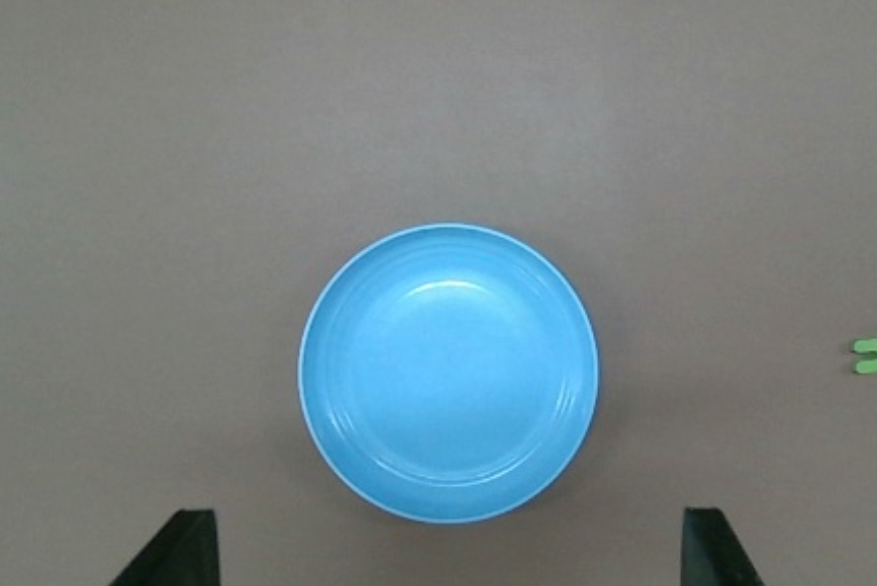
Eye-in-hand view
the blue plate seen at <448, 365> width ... 19.8 cm.
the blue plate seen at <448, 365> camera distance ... 53.8 cm.
